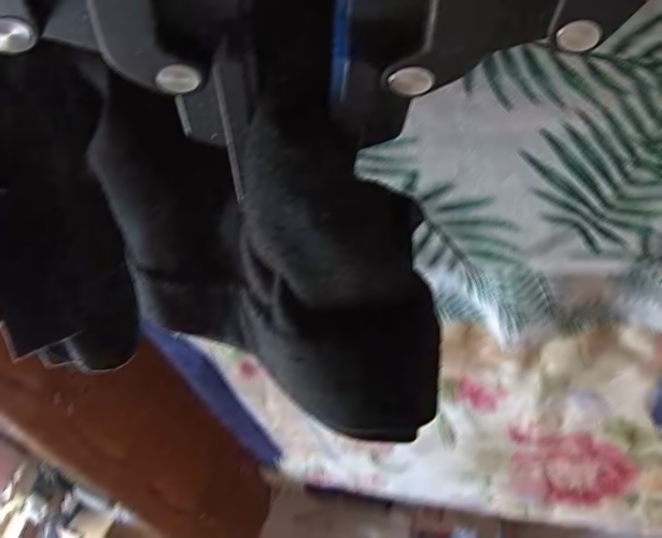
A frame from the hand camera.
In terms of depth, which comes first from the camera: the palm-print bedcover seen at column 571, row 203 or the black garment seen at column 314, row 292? The black garment
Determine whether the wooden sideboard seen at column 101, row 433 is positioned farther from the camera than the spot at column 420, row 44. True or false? True
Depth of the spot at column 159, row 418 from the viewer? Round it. Approximately 163 centimeters
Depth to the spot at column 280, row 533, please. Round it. Approximately 196 centimeters
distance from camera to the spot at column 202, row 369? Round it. Approximately 110 centimeters
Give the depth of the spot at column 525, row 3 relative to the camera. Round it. Approximately 7 centimeters
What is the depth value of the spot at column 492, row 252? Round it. Approximately 29 centimeters
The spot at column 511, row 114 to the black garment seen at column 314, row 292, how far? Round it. Approximately 16 centimeters
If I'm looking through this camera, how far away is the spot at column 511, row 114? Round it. Approximately 23 centimeters
